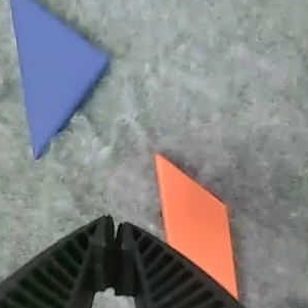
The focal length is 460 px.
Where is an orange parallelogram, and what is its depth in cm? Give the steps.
Pixel: (196, 221)
Opposite edges: (165, 231), (229, 221)
Span in the image = sqrt((229 - 165)^2 + (231 - 221)^2) = 65 px
Actual span: about 2.6 cm
Distance = focal length * actual span / span in the image = 460 * 2.6 / 65 = 18.4 cm
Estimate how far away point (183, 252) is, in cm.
18.2
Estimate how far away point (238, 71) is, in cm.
19.3
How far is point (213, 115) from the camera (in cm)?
19.1
